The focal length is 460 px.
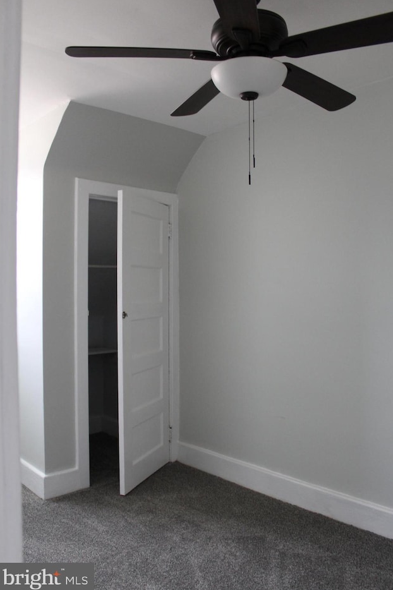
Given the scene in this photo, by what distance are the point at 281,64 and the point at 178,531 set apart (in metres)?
2.48

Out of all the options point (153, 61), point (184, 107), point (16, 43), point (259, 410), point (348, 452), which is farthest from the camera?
point (259, 410)

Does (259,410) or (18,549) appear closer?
(18,549)

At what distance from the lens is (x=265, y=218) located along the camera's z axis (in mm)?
3265

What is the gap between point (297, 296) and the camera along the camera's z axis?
10.1 feet

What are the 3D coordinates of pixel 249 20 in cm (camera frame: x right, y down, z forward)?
(15, -79, 133)

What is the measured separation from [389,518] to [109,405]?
9.14 feet

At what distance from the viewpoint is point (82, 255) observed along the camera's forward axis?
3.35 m

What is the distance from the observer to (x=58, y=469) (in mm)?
3243

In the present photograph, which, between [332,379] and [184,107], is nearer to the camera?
[184,107]

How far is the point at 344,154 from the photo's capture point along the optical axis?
283 cm

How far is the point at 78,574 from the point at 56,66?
2493mm

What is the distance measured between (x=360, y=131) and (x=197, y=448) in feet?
8.53

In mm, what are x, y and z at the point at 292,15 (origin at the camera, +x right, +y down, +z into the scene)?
(406, -1185, 1958)

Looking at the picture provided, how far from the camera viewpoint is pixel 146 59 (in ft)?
7.75

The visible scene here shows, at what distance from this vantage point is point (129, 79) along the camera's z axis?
8.63 ft

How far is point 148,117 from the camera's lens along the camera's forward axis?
323 centimetres

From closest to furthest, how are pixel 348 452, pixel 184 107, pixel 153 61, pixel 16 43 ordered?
pixel 16 43 < pixel 184 107 < pixel 153 61 < pixel 348 452

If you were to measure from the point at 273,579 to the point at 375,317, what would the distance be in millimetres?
1485

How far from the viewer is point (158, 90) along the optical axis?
2.77 metres

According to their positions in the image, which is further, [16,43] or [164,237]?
[164,237]

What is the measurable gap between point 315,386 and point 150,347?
50.3 inches

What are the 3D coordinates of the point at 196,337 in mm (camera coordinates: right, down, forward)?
(-2, 345, 3754)
